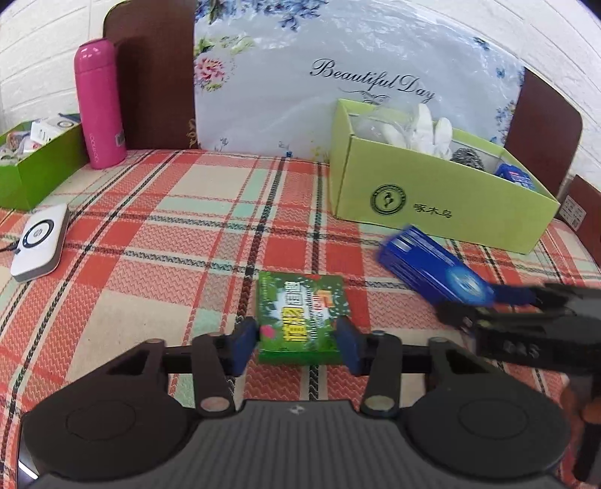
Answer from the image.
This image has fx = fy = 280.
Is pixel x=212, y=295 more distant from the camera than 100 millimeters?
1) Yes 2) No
1) Yes
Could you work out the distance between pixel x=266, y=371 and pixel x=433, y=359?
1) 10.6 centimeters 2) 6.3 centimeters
1) 10.6 centimeters
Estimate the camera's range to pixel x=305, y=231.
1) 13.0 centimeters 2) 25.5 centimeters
2) 25.5 centimeters
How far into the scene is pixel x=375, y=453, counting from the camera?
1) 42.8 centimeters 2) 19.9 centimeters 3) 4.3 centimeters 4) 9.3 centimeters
3) 4.3 centimeters
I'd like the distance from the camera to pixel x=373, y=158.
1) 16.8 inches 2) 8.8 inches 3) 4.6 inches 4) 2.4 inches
2) 8.8 inches
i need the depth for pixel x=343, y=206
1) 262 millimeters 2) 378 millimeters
1) 262 millimeters
